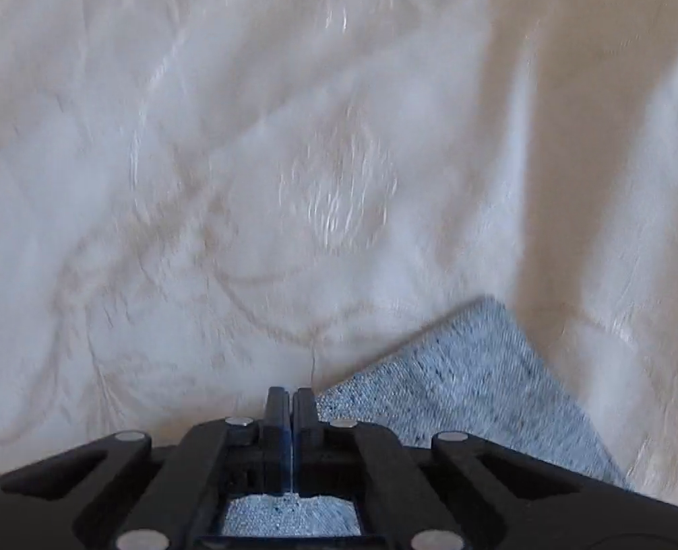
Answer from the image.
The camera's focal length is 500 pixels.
[request] How far is the spot at column 466, row 460 from me, looking through this camera? Tell me briefly.
[reply] Approximately 0.082 m.
[request] What's the camera depth reading for the spot at column 491, row 55? Tell me briefly.
[reply] Estimated at 0.190 m.
[request] Find which of the spot at column 271, row 480 and the spot at column 329, row 340 lies farther from the camera. Answer in a sentence.
[reply] My answer is the spot at column 329, row 340.
[request] How far back from the lens is the spot at column 34, row 391? Answer in a sentence.
[reply] The depth is 0.157 m.
[request] what is distance of the spot at column 384, row 85 to the camera
Tell me briefly.
[reply] 0.187 m from the camera.
[request] Is the spot at column 673, row 30 less than 0.4 m out from the lens? Write 1 for yes and 0 for no.
[reply] 1
